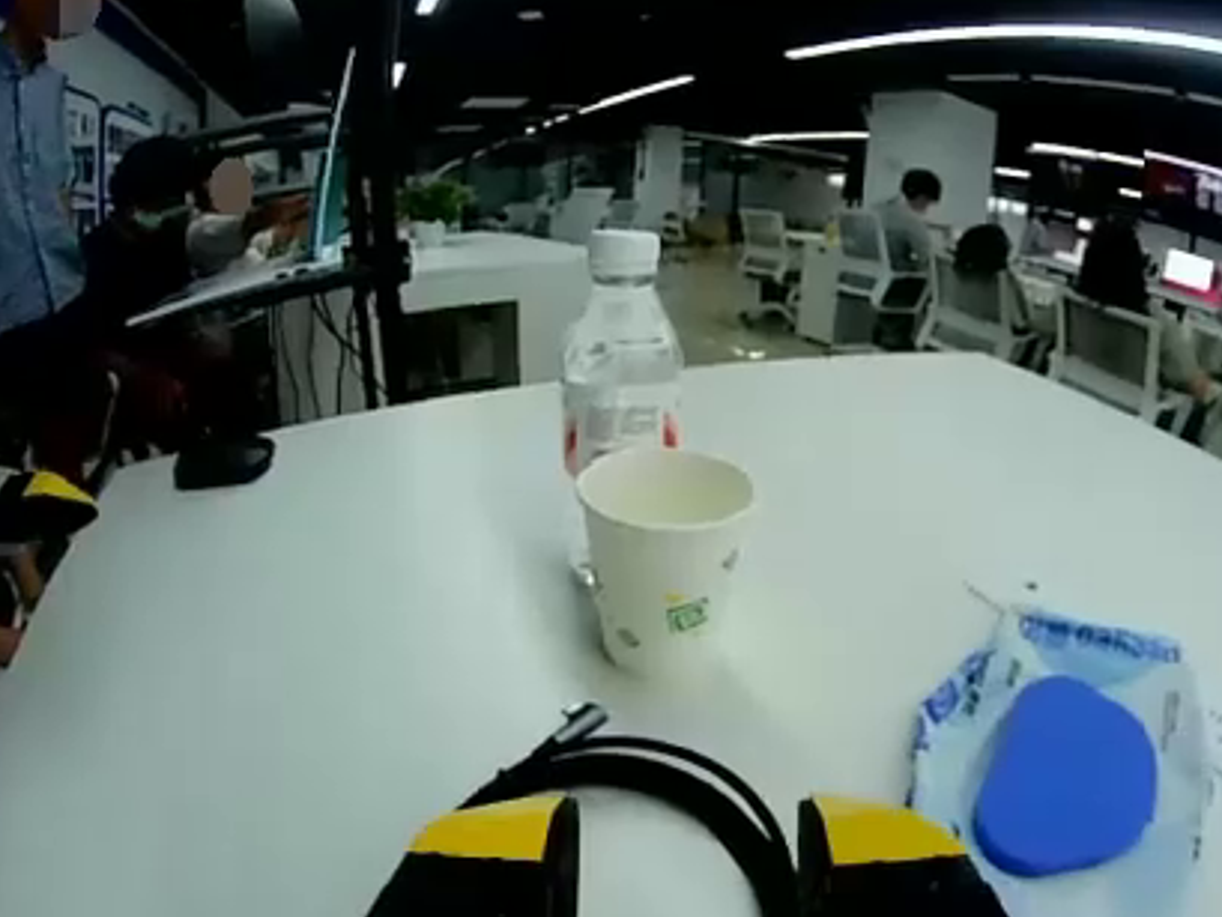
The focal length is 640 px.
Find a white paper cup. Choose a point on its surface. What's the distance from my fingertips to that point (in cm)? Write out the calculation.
Where the fingertips would meet: at (737, 779), depth ~ 12.8 cm
White paper cup: at (682, 497), depth ~ 28.2 cm
Forward = object depth - fingertip depth = 28.2 - 12.8 = 15.4 cm
Right of the fingertips ~ -1.2 cm
Down from the fingertips ~ -6.6 cm
Distance = sqrt(forward**2 + right**2 + down**2) = sqrt(15.4**2 + (-1.2)**2 + (-6.6)**2) = 16.8 cm
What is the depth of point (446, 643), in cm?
28.8
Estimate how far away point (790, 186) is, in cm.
501.3
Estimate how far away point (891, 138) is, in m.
4.466
